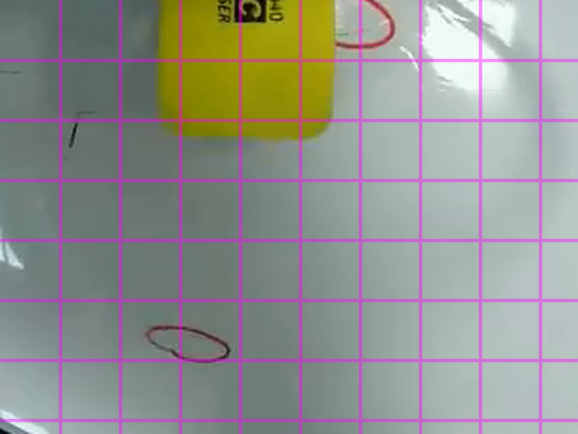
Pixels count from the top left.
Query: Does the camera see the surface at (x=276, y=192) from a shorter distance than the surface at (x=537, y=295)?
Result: Yes.
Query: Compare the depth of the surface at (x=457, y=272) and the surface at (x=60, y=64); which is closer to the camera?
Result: Should be the surface at (x=60, y=64).
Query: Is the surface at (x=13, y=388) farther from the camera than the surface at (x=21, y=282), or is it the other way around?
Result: The surface at (x=13, y=388) lies farther out.
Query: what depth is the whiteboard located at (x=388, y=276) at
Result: Roughly 16.9 cm.
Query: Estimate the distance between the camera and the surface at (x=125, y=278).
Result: 16.5 cm.
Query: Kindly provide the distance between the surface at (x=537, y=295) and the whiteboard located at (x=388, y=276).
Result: Around 9.4 cm.
